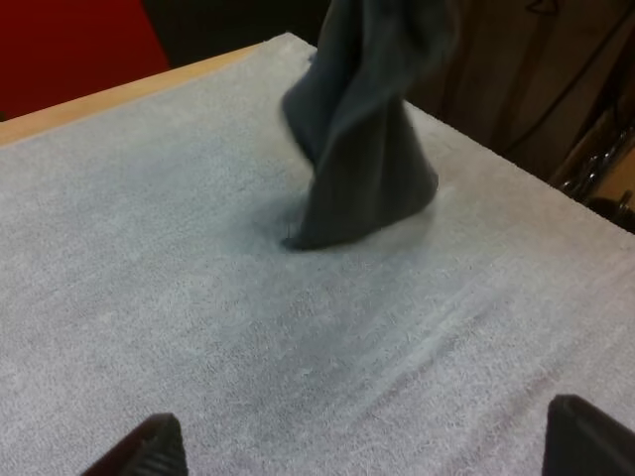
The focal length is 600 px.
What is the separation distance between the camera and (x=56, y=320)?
38.6 cm

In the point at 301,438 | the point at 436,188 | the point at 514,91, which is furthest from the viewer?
the point at 514,91

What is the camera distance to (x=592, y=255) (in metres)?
0.490

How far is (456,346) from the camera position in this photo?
413 millimetres

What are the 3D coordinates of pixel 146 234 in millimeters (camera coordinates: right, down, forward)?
(-134, -11, 442)

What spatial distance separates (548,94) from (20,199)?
3.840 feet

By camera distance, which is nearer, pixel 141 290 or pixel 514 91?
pixel 141 290

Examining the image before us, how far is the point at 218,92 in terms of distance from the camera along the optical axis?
56.1 centimetres

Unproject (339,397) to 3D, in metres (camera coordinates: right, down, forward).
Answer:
(0.006, 0.092, 0.377)

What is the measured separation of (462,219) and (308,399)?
0.690 feet

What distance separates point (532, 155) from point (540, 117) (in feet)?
0.354

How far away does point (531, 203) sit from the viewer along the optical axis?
0.522m

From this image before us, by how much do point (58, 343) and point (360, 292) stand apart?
200 mm

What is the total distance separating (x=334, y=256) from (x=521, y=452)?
183mm

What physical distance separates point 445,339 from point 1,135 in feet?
1.278

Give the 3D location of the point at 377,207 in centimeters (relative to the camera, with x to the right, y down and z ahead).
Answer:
(3.5, -3.1, 44.8)

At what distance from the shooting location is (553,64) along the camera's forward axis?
1.282 m

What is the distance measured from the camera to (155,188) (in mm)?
472

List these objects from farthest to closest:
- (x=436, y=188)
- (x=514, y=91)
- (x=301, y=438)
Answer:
(x=514, y=91)
(x=436, y=188)
(x=301, y=438)

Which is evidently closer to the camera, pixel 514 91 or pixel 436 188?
pixel 436 188

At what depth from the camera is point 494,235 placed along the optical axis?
1.608 feet

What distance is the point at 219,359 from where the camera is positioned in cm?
38.3
